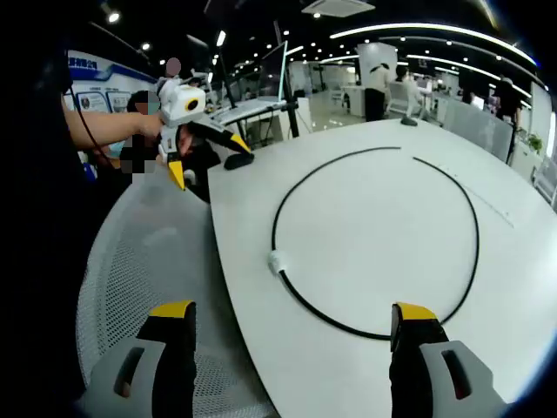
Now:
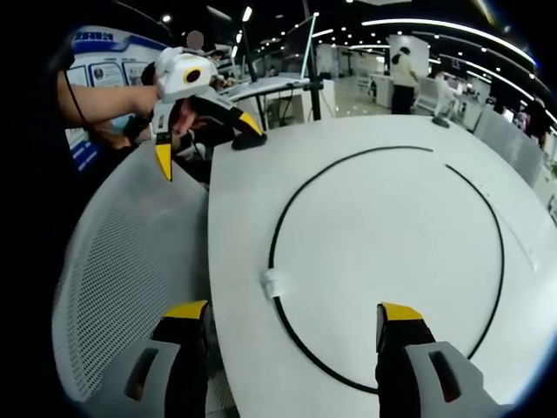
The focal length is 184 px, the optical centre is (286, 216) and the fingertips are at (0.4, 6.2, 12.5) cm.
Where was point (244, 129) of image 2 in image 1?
[236, 148]
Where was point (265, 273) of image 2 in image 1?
[270, 254]
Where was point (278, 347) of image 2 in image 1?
[289, 310]
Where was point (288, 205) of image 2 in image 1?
[280, 207]
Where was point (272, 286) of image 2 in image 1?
[277, 262]
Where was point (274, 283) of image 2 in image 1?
[279, 260]
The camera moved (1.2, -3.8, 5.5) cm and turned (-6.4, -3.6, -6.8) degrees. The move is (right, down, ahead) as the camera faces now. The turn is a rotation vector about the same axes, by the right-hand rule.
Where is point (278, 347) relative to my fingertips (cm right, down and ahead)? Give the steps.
In image 1: (289, 310)
Lens distortion: too large to triangulate
Depth by eye ≈ 15.1 cm
Right of the camera ≈ -0.8 cm
Down from the camera ≈ 13.2 cm
From the fingertips = (right, down, depth) − fingertips = (-0.8, 13.2, 15.1) − (0.4, 6.2, 12.5) = (-1.2, 7.0, 2.6) cm
Between the fingers? no
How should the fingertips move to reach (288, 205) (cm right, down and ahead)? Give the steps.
In image 1: (280, 207)
Lens distortion: small
Without the rotation = (280, 207) rotated by (6.4, 3.6, 6.8) degrees = (294, 186)
Disparity in y = 186 − 205 = -19 px
Pixels from centre = 186 − 216 = -30 px
Depth = (focal length × move down − pixels from centre × move ahead) / disparity = (184 × (-3.8) − (-30) × 5.5) / (-19) = (-699.2 − (-165)) / (-19) = -534.2 / (-19) = 28.1 cm
Right of the camera = (x − centre x) × depth / focal length = (288 − 286) × 28.1 / 184 = 0.3 cm
Down from the camera = (y − centre y) × depth / focal length = (205 − 216) × 28.1 / 184 = -1.7 cm
From the fingertips = (right, down, depth) − fingertips = (0.3, -1.7, 28.1) − (0.4, 6.2, 12.5) = (-0.1, -7.9, 15.6) cm
Between the fingers? no
